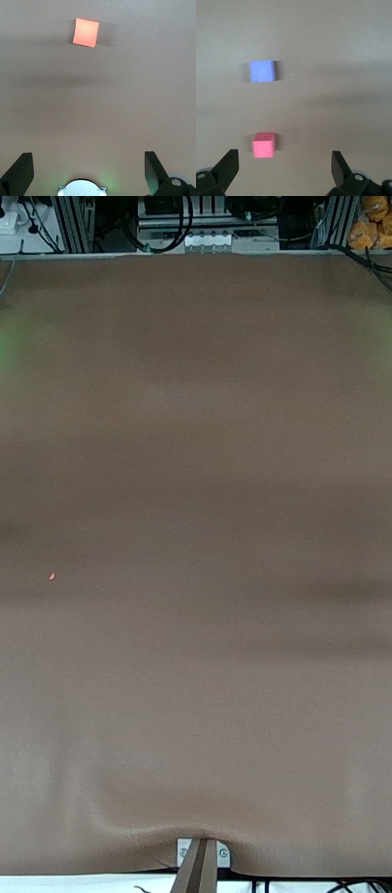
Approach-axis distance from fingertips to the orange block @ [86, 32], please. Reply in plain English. Counting only the direction the gripper points, the orange block @ [86, 32] is ahead of the jaw tips by 0.338 m.
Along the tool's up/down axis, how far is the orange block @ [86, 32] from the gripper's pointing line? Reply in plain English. On the wrist cam picture, the orange block @ [86, 32] is away from where the fingers aim, vertically, by 0.155 m up.
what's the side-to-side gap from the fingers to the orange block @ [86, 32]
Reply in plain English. Taken left-right from the claw, the orange block @ [86, 32] is located 0.025 m left.
